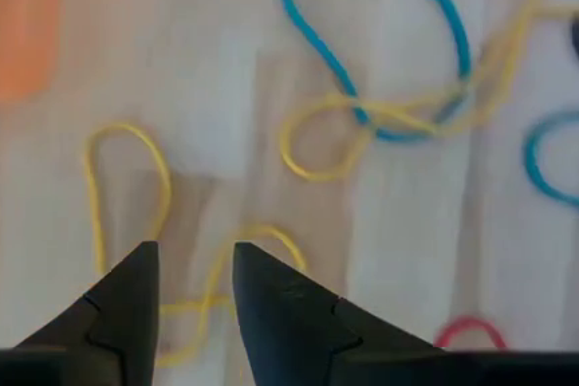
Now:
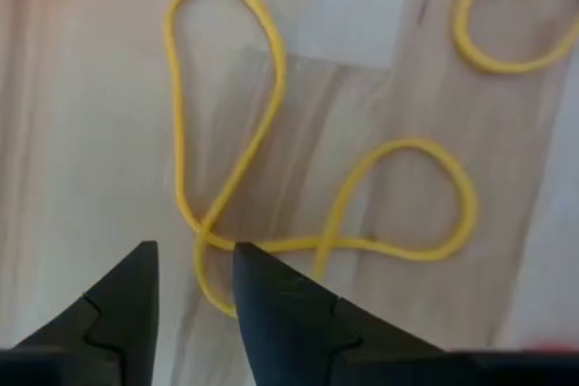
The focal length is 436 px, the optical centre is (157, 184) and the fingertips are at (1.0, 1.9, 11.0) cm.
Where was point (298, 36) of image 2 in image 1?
[178, 160]
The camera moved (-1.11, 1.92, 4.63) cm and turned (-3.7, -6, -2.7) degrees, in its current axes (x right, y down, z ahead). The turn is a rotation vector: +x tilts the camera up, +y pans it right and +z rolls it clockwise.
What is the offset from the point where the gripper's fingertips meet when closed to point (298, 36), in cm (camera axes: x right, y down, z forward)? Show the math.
Same point in image 1: (178, 160)
Lens distortion: small
Corrected for the turn = (178, 160) rotated by (3.7, 6, 2.7) degrees = (226, 133)
Parallax in y = 133 - 36 = 97 px
Pixels from centre = 133 - 184 = -51 px
Depth = (focal length * move down - pixels from centre * move ahead) / parallax = (436 * 1.92 - (-51) * 4.63) / 97 = (837.12 - (-236.13)) / 97 = 1073.25 / 97 = 11.1 cm
Right of the camera = (x - centre x) * depth / focal length = (298 - 157) * 11.1 / 436 = 3.6 cm
Down from the camera = (y - centre y) * depth / focal length = (36 - 184) * 11.1 / 436 = -3.8 cm
From the fingertips = (right, down, depth) - fingertips = (3.6, -3.8, 11.1) - (1.0, 1.9, 11.0) = (2.6, -5.7, 0.1) cm
Between the fingers? no
